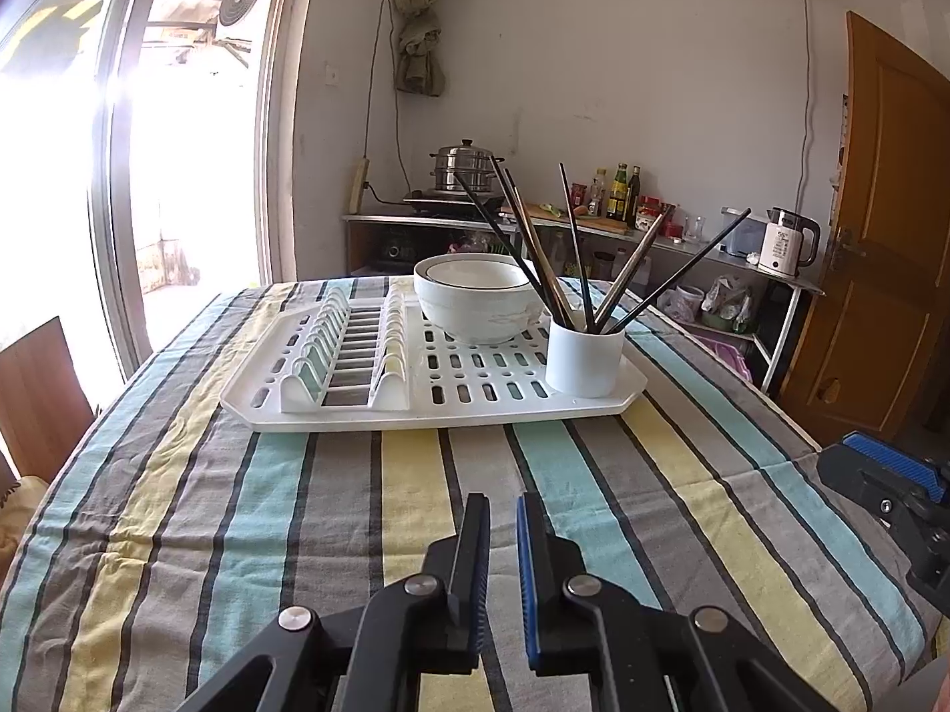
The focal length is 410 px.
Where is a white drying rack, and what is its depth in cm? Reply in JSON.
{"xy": [339, 364], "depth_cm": 38.6}
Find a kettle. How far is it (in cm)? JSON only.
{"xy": [780, 252], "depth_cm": 110.2}
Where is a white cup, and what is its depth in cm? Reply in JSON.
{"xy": [580, 364], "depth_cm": 34.4}
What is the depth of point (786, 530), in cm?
24.8
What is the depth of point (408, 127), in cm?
159.7
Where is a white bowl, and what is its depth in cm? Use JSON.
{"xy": [477, 297], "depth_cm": 38.0}
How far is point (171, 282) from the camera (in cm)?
222.6
